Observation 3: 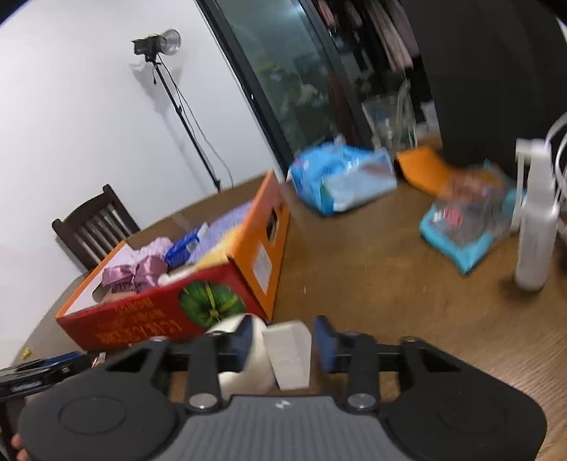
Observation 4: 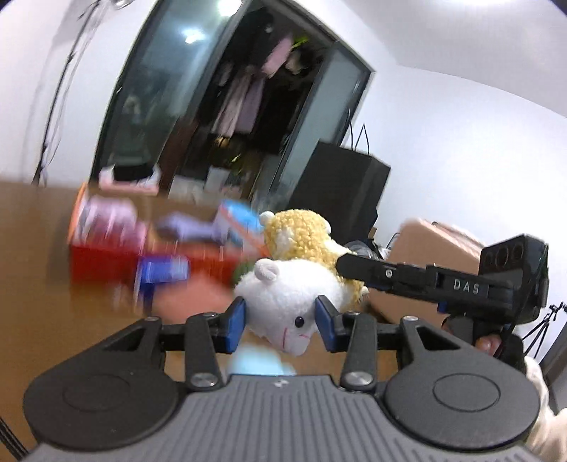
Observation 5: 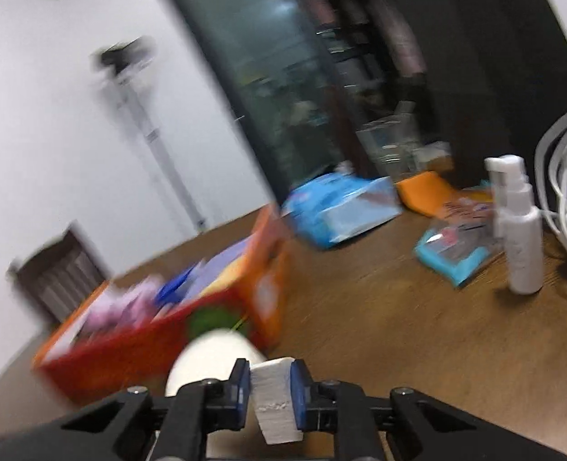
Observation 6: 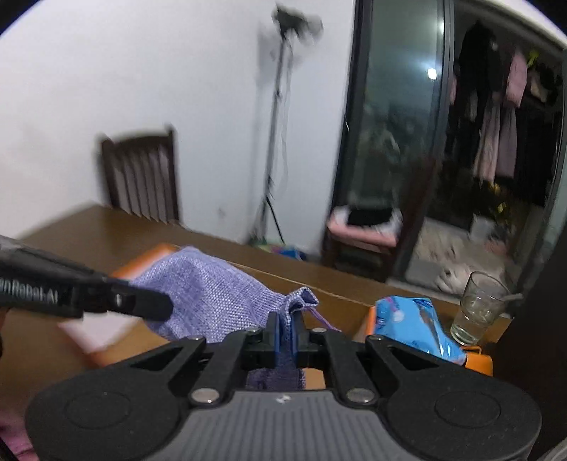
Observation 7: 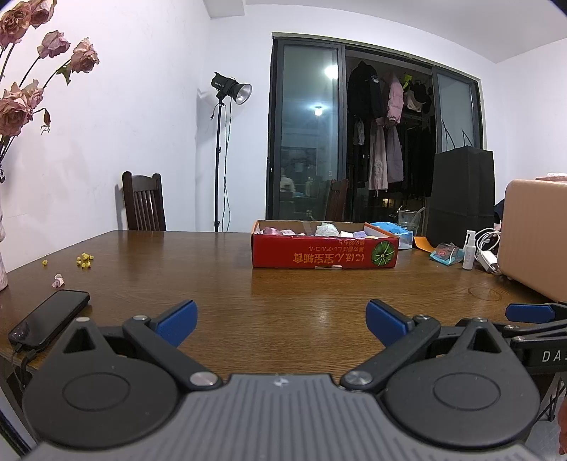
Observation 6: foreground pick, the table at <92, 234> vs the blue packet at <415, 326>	The blue packet
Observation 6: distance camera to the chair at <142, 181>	35.2 inches
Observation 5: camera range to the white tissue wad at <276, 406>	4.9 inches
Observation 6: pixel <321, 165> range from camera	65.1 inches
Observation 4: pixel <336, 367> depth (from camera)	13.9 inches
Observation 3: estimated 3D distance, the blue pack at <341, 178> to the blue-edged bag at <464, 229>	6.3 inches
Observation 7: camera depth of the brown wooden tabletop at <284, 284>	18.2 inches
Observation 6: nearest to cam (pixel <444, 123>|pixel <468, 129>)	Pixel <444, 123>
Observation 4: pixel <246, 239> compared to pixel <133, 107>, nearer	Pixel <246, 239>
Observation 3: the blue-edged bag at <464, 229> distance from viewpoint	7.1 inches
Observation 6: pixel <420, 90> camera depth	51.3 inches
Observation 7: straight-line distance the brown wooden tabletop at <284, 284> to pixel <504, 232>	20.6 inches
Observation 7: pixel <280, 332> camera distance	12.2 inches
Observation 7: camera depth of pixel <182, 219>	71.9 inches
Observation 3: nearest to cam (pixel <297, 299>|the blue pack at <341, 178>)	Pixel <297, 299>
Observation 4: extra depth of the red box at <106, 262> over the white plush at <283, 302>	5.7 inches
